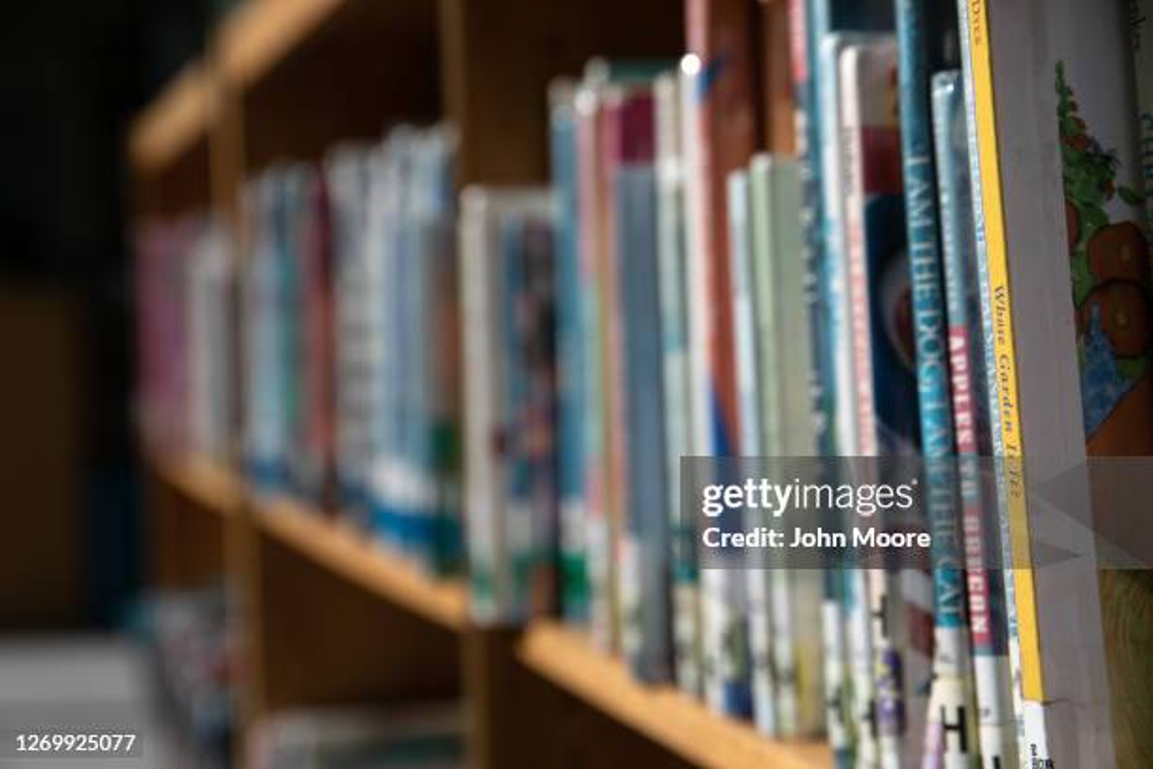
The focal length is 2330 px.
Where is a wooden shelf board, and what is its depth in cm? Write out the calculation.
Location: (364, 562)
Edges: (257, 506), (466, 617)
Size in the image = sqrt((466 - 257)**2 + (617 - 506)**2) = 237 px
Actual size ~ 14.7 cm
Distance = focal length * actual size / size in the image = 2330 * 14.7 / 237 = 144.5 cm
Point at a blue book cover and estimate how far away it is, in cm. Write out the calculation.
Location: (641, 394)
Edges: (630, 95), (652, 677)
Size in the image = sqrt((652 - 630)**2 + (677 - 95)**2) = 582 px
Actual size ~ 26.3 cm
Distance = focal length * actual size / size in the image = 2330 * 26.3 / 582 = 105.3 cm
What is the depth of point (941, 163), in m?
0.835
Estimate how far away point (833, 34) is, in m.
0.891
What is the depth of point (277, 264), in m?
1.697
